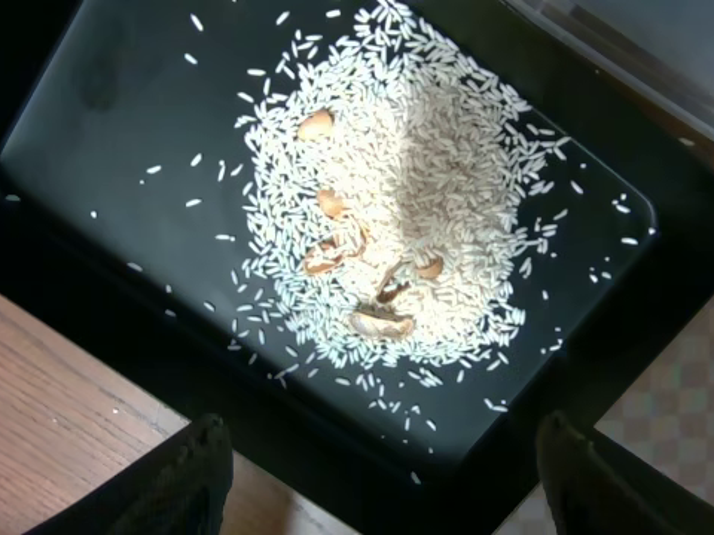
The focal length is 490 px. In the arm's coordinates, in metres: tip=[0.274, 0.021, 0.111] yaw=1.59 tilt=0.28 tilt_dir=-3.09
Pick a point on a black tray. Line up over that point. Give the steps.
Black tray: pixel (30, 245)
Spot straight below the gripper: (380, 300)
Error right in the image ≈ -0.151 m
Error up in the image ≈ 0.023 m
Image right, in the arm's axes = (cos(yaw), sin(yaw)) = (cos(1.59), sin(1.59)) = (-0.019, 1.000)
Image up, in the arm's axes = (-sin(yaw), cos(yaw)) = (-1.000, -0.019)
Move = error right · image right + error up · image up = -0.151 · (-0.019, 1.000) + 0.023 · (-1.000, -0.019) = (-0.020, -0.151) m
Goal = tip + move = (0.274, 0.021) + (-0.020, -0.151) = (0.254, -0.130) m
Distance to move = √((-0.020)² + (-0.151)²) = 0.152 m
Already lined up (within 0.02 m)? 0.152 ≥ 0.02, so no
